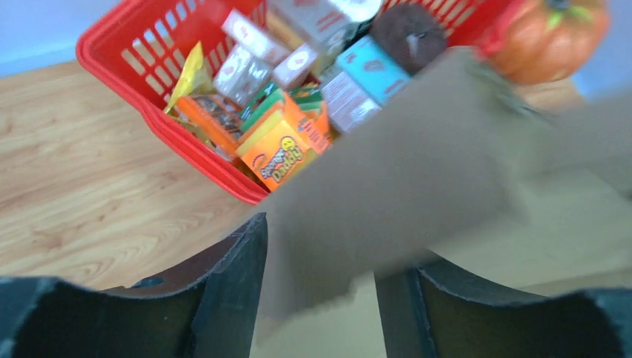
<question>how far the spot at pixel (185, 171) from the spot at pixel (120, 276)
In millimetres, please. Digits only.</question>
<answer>180</answer>
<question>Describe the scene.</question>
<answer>A red plastic basket filled with small colourful boxes and packets sits on a light wood surface, with an orange pumpkin-like object at the upper right. A blurry grey-beige object fills much of the foreground. Dark gripper fingers are visible along the bottom edge.</answer>
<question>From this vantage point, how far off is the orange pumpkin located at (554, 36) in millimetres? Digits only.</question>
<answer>529</answer>
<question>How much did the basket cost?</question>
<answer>The photo doesn't show the basket's price, so I can't tell.</answer>
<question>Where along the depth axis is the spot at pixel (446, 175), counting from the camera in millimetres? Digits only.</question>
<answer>96</answer>
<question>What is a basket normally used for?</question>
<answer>It is normally used for holding, storing or carrying items.</answer>
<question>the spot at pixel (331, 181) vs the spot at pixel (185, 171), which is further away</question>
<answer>spot at pixel (185, 171)</answer>
